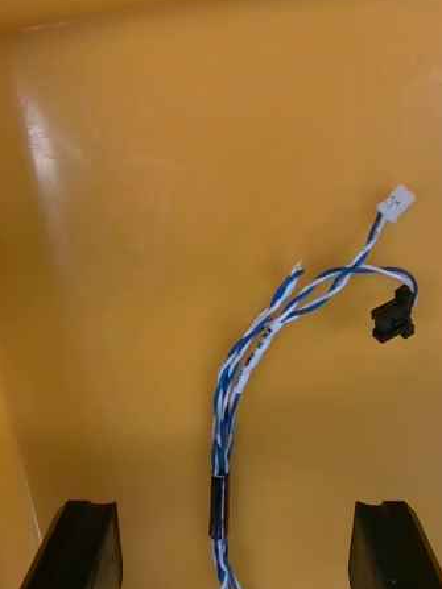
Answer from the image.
[request] Depth to the spot at pixel column 137, row 254, please.
[reply] Close to 0.139m.
[request] Depth to the spot at pixel column 376, row 121, please.
[reply] Close to 0.126m.
[request] Depth to the spot at pixel column 135, row 119, please.
[reply] Close to 0.130m.
[request] Depth to the spot at pixel column 186, row 222, please.
[reply] Close to 0.136m.
